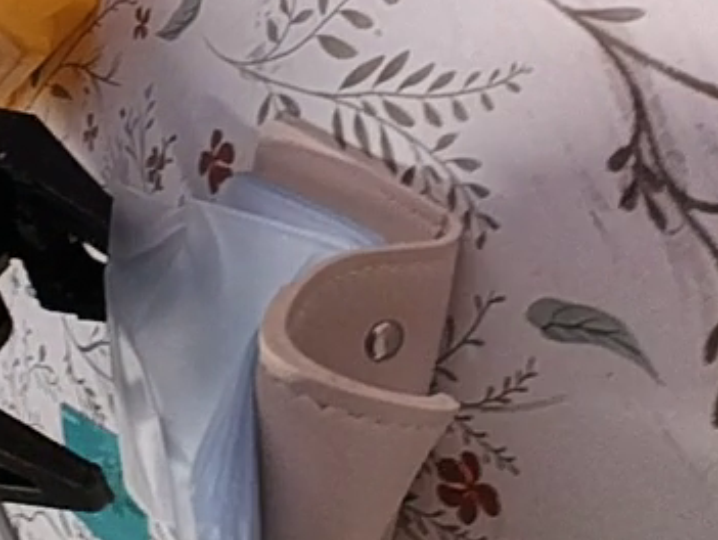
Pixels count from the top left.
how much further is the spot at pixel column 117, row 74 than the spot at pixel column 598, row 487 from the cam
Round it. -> 12 centimeters.
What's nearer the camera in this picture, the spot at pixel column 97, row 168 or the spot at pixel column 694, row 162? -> The spot at pixel column 694, row 162.
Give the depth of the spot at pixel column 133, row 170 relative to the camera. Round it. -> 22 centimeters.
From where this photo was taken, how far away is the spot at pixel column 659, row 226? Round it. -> 9 centimeters.
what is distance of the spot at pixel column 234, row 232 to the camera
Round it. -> 16 centimeters.
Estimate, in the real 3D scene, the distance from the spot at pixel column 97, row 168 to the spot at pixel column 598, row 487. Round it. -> 20 centimeters.
